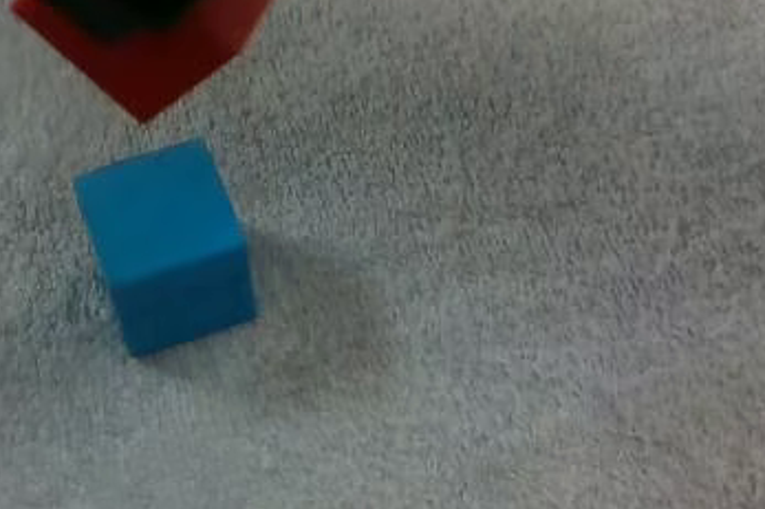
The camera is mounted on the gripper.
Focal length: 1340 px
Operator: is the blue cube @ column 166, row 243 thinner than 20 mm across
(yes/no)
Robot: no
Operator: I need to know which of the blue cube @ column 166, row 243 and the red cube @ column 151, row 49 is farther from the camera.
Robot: the blue cube
